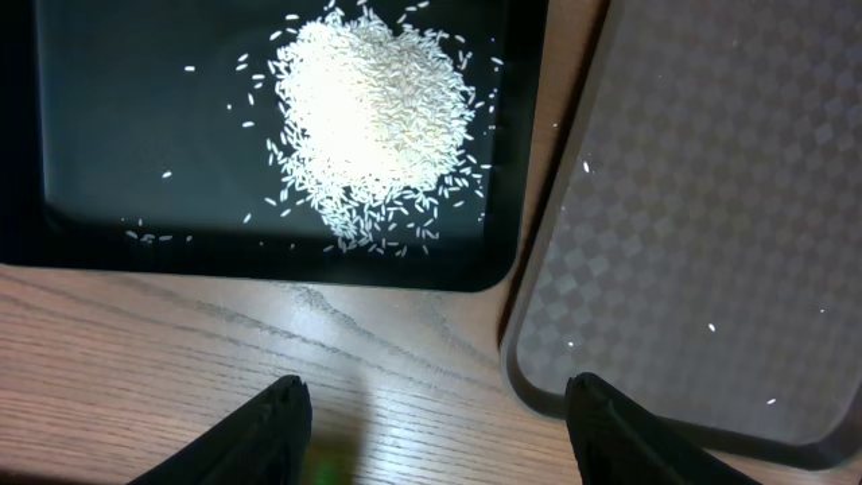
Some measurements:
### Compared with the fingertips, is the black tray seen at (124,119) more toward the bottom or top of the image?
Top.

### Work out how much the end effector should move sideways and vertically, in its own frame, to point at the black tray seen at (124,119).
Left: 169mm / up: 29mm.

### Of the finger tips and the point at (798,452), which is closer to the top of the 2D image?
The finger tips.

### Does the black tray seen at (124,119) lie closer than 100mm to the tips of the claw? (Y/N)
N.

